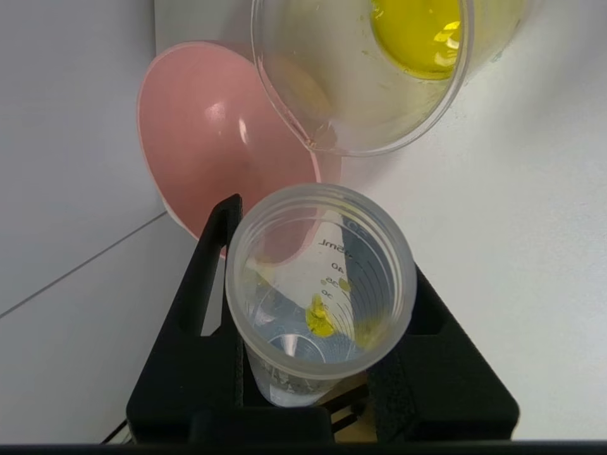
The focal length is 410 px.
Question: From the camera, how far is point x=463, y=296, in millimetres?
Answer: 302 millimetres

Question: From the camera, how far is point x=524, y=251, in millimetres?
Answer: 262 millimetres

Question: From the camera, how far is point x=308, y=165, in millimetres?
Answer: 300 millimetres

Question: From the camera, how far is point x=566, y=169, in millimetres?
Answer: 228 millimetres

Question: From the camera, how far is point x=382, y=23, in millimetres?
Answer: 228 millimetres

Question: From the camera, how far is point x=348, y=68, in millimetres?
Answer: 256 millimetres

